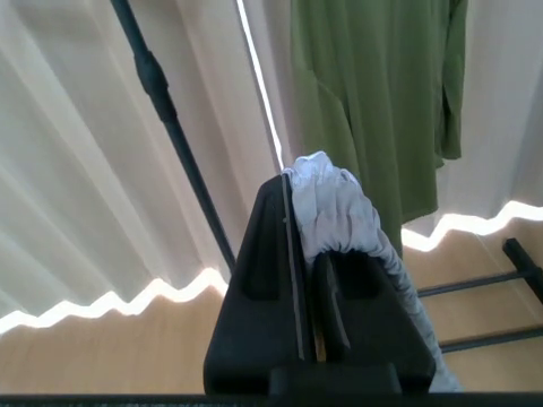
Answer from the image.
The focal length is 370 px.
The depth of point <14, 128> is 704 mm.
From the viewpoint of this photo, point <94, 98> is 689 mm away.
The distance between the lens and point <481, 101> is 782 mm.
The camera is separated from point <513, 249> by 1019 mm.
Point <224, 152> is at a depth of 797 mm.
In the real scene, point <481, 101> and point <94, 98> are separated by 786 mm, point to point.
